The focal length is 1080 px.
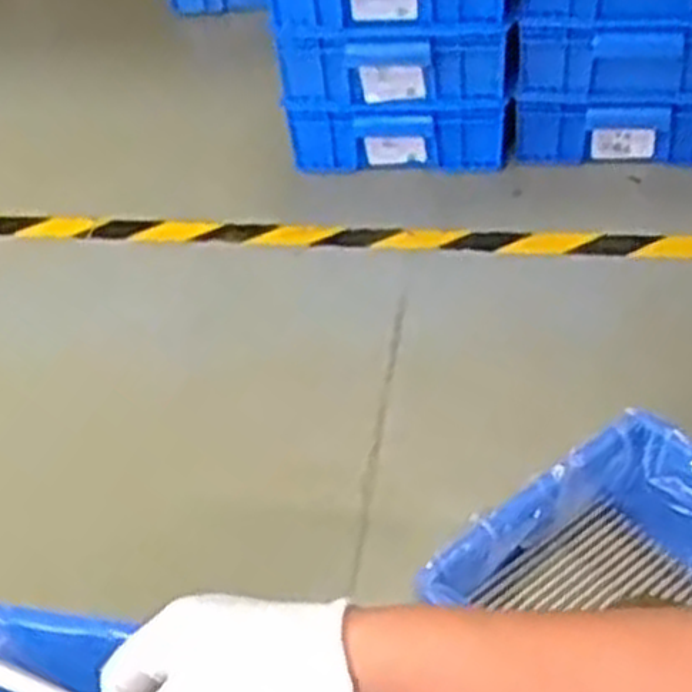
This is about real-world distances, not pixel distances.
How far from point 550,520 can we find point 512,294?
1.414 feet

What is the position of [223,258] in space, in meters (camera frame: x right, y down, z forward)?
(-0.154, -0.105, 1.389)

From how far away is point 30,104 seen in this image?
191.1 cm

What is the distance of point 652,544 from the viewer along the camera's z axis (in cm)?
103.4

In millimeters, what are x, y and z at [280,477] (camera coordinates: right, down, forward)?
(-71, 144, 1163)

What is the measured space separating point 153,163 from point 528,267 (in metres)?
0.834

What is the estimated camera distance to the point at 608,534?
102.6 cm

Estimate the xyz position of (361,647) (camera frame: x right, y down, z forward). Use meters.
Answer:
(0.006, 0.121, 0.422)

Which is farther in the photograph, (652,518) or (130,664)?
(652,518)

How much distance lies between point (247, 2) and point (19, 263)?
0.651 m

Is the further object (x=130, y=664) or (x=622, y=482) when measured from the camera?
(x=622, y=482)

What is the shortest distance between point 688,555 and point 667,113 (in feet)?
2.101

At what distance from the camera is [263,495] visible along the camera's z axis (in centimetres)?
113.5

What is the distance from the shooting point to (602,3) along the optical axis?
4.369ft

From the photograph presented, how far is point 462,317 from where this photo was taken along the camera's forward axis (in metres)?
1.361

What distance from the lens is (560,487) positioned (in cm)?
101.6

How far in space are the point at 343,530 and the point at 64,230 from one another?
0.628 meters

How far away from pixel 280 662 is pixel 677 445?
2.256ft

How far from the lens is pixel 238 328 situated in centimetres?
129.9

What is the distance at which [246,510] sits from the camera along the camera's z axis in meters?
1.127
